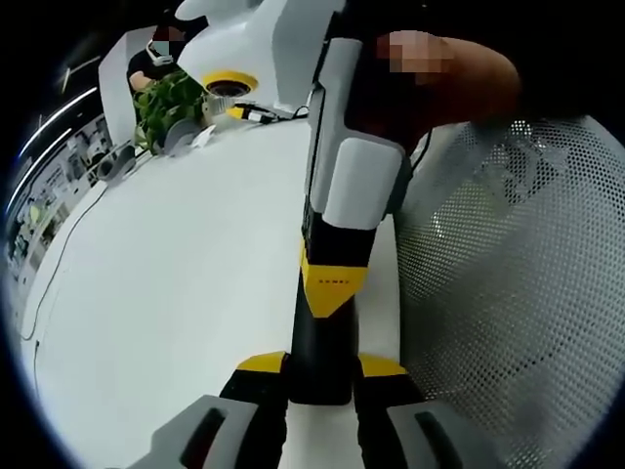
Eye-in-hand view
Straight-line distance, point (x=407, y=219) to the black remote near (x=319, y=338): 13.8 cm.
The camera is separated from the white table near (x=166, y=293) by 14.5 cm.
Out of the black remote near (x=319, y=338) and point (x=192, y=267), the one further from the camera is point (x=192, y=267).
